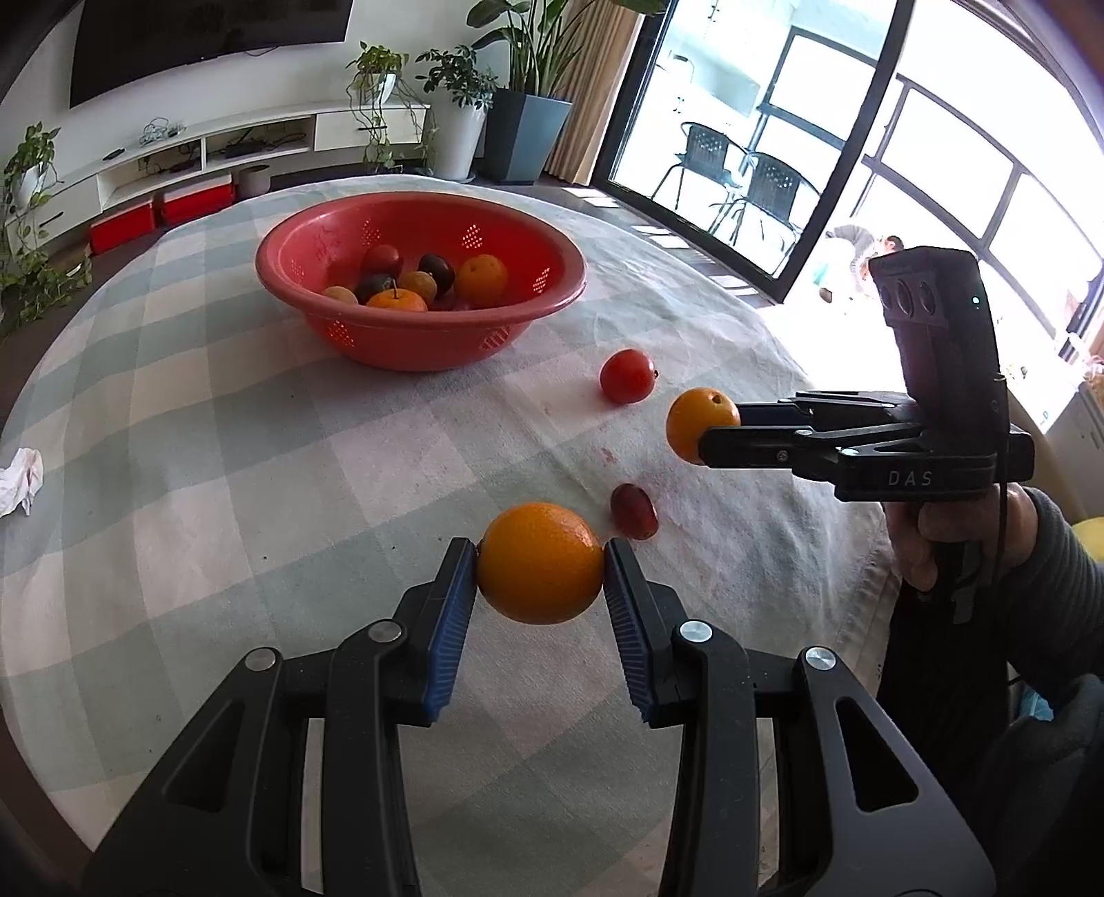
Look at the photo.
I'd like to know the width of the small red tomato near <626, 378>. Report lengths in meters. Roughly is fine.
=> 0.03 m
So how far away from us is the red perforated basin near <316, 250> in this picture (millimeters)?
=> 236 mm
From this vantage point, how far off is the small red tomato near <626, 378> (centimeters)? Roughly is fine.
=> 24 cm
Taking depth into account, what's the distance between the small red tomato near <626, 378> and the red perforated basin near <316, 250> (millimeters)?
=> 219 mm
